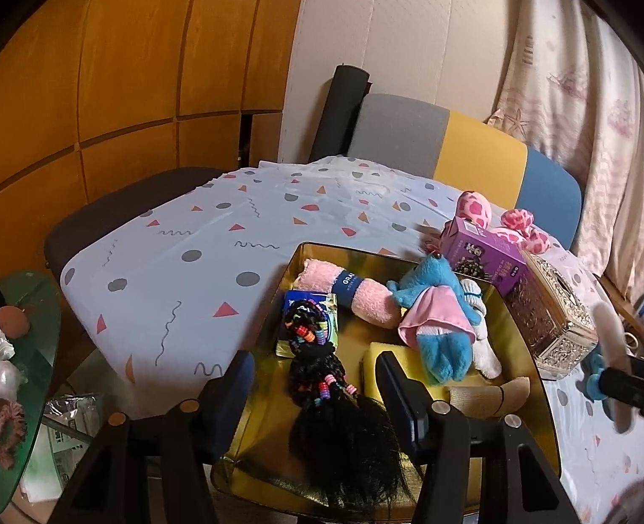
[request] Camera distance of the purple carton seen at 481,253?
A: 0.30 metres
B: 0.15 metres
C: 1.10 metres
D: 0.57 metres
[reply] A
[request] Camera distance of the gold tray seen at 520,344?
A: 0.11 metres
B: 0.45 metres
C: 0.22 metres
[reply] C
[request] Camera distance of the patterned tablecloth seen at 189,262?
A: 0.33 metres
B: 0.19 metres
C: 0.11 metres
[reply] A
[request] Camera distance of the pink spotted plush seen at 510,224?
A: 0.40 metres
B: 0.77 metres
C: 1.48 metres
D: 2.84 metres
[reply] A
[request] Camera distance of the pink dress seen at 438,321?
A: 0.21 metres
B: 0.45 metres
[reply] A
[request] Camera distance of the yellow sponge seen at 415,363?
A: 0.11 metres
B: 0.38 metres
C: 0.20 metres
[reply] C
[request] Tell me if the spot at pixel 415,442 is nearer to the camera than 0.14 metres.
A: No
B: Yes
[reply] B
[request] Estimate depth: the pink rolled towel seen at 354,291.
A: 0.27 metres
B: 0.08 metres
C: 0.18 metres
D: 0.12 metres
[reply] A
